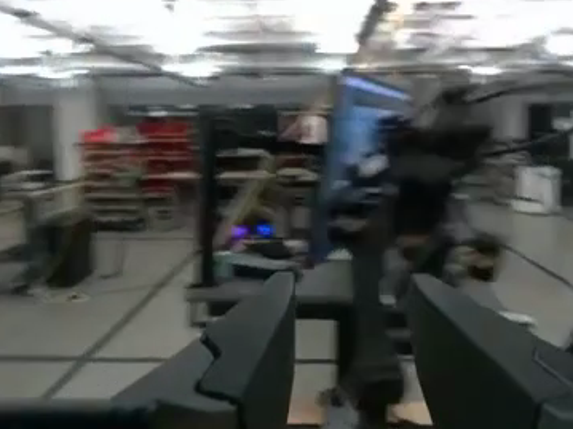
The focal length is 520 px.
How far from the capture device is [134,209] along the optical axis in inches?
197.64

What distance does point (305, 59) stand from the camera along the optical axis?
492.0 centimetres

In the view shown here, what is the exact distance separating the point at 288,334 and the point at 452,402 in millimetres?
28

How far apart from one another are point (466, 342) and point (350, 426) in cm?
88.3

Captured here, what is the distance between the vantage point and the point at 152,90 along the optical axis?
192.56 inches

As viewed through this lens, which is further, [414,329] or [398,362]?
[398,362]

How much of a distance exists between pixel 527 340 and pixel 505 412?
0.01 m

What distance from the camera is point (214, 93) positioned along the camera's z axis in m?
4.96

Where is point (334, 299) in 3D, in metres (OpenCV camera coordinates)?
(0.074, 0.130, 0.795)

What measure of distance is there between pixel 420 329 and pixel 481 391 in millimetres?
24

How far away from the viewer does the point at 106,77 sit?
4.82 m

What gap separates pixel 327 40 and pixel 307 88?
1.599 ft

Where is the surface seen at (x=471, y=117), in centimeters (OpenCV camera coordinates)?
(18.6, -9.8, 50.9)

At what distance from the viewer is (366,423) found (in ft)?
2.69

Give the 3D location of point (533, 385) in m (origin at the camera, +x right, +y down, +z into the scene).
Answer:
(0.029, 0.020, 0.060)

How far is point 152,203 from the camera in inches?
198.46

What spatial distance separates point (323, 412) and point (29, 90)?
4.71 m

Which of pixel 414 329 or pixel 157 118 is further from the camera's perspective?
pixel 157 118

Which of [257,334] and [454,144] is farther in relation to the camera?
[454,144]

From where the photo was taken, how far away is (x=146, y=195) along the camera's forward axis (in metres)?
5.02

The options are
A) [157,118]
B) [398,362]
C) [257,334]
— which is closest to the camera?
[257,334]

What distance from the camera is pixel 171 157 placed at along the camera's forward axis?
197.19 inches

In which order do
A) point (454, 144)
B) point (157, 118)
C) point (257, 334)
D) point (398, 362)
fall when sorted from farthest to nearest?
point (157, 118) → point (398, 362) → point (454, 144) → point (257, 334)
